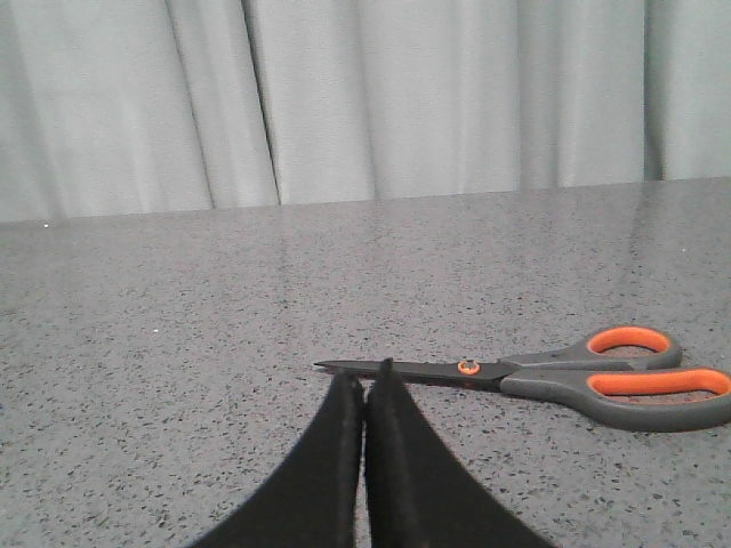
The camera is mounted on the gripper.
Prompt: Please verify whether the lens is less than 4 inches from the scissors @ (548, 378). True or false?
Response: false

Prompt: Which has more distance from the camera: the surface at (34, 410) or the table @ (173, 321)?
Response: the table @ (173, 321)

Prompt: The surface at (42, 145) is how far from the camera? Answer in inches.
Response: 22.9 inches

